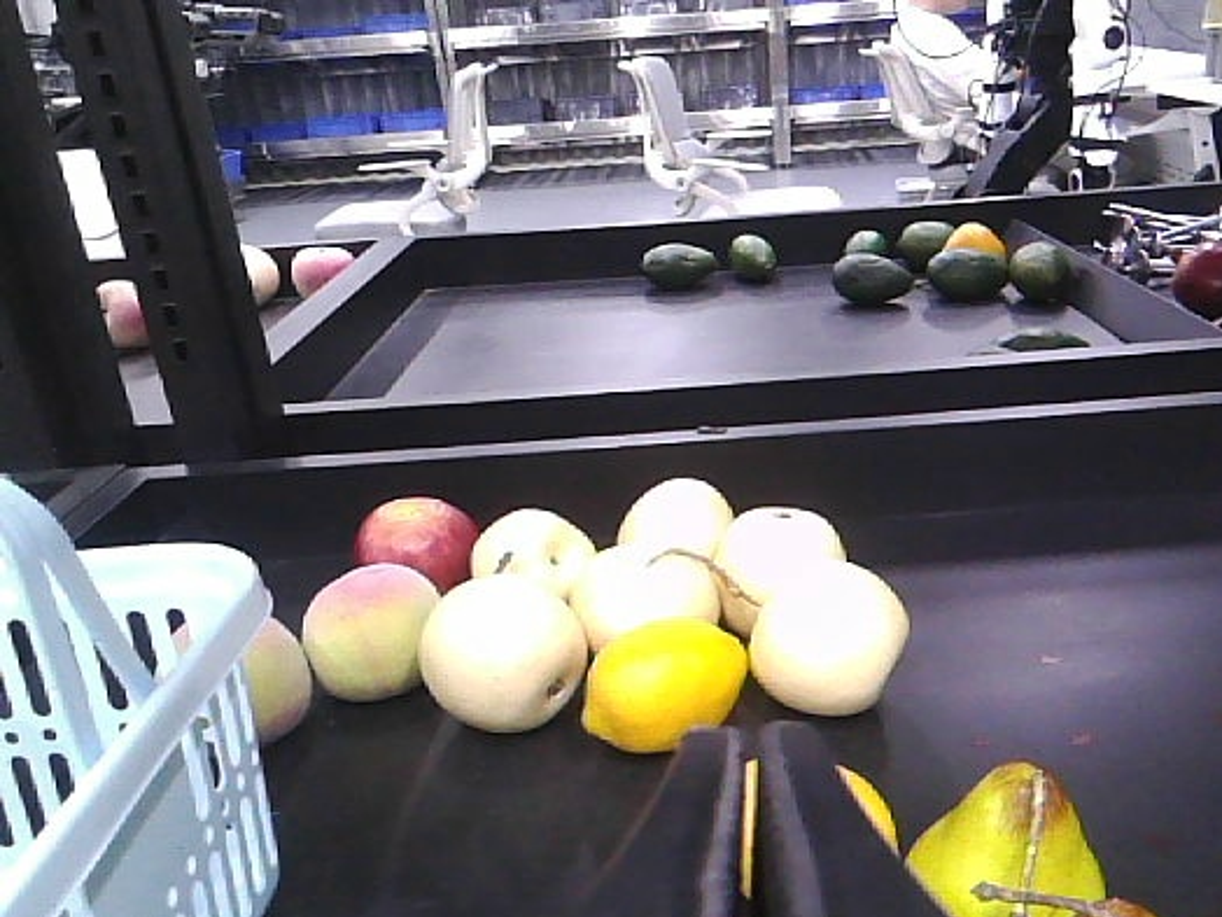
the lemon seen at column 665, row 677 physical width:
8cm
